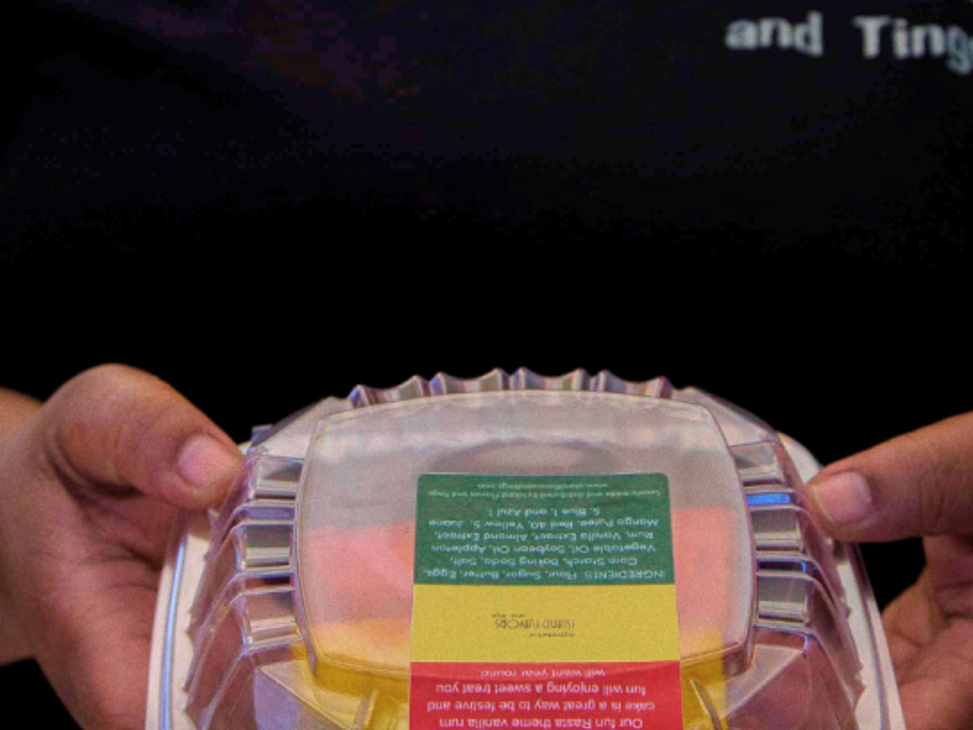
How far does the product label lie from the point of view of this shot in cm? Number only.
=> 34.9
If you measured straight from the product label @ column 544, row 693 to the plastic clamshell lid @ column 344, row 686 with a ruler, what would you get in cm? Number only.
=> 4.0
